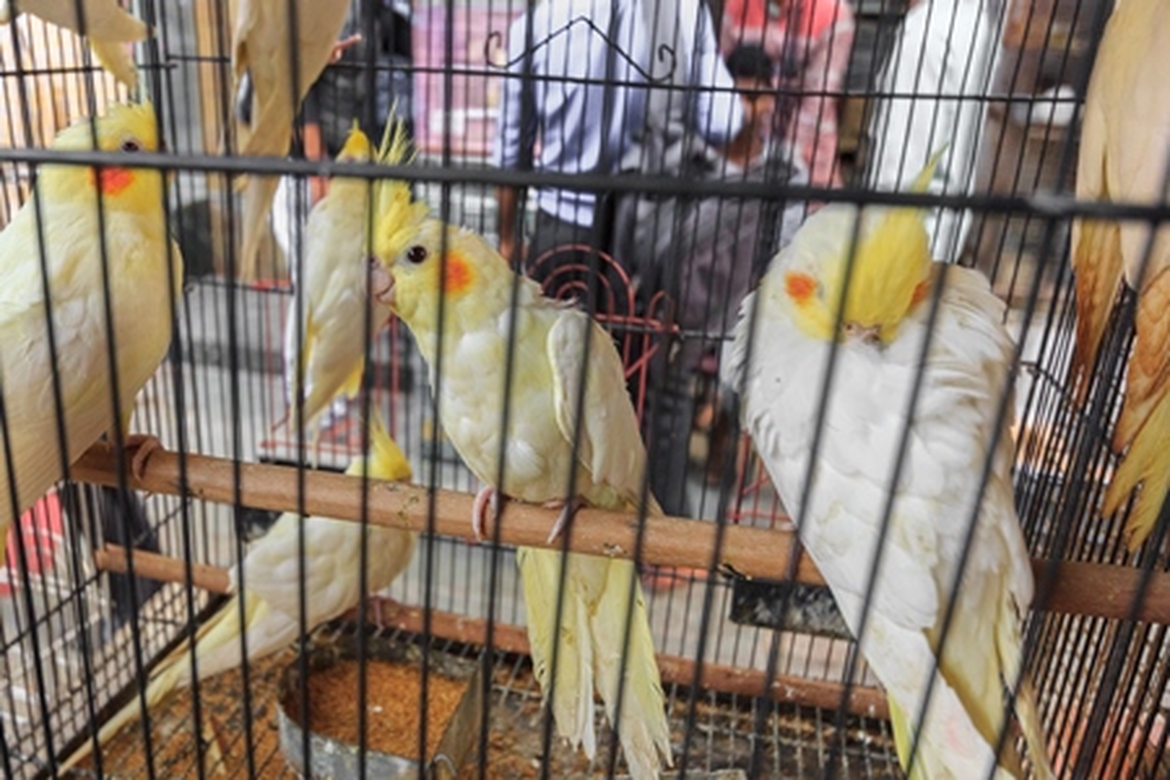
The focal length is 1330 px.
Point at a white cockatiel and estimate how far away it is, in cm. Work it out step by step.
Position in the image: (336, 287)
Endpoints: (313, 438), (365, 136)
Size in the image = √((365 - 313)² + (438 - 136)²) = 306 px
Actual size ≈ 17.8 cm
Depth = focal length · actual size / size in the image = 1330 · 17.8 / 306 = 77.4 cm
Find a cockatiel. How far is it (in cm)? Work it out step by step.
Position in the image: (284, 588)
Endpoints: (63, 770), (409, 477)
Size in the image = √((409 - 63)² + (770 - 477)²) = 453 px
Actual size ≈ 25.3 cm
Depth = focal length · actual size / size in the image = 1330 · 25.3 / 453 = 74.3 cm
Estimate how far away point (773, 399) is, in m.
0.513
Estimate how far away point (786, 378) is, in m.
0.511
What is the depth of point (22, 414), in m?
0.517
